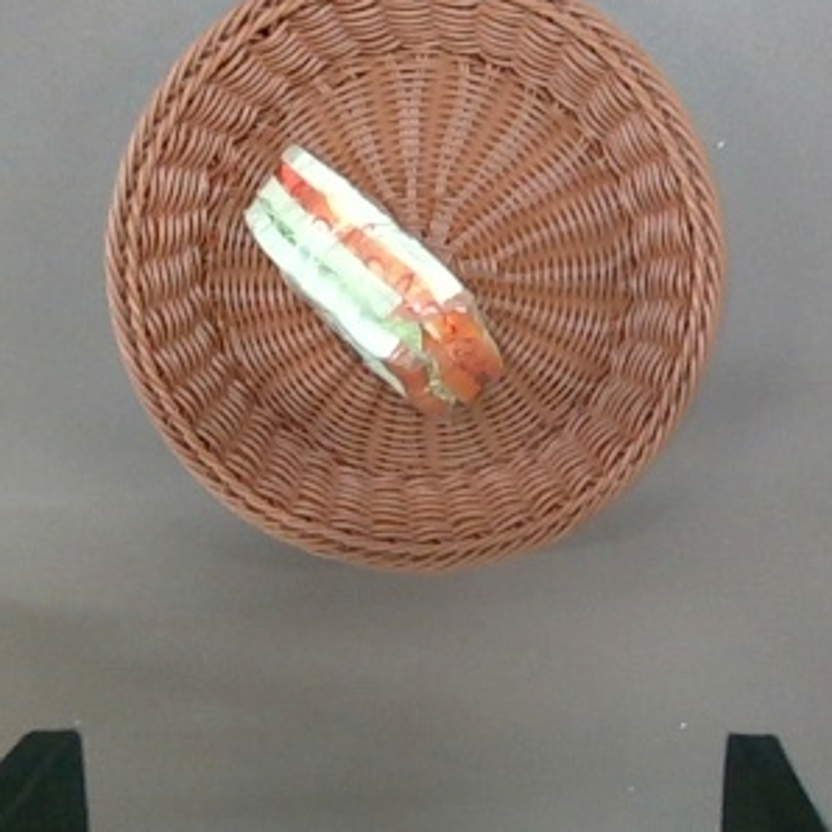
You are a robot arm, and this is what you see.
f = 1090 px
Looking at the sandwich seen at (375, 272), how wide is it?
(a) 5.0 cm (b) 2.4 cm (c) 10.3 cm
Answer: a
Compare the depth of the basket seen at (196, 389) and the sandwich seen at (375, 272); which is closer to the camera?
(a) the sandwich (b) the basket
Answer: a
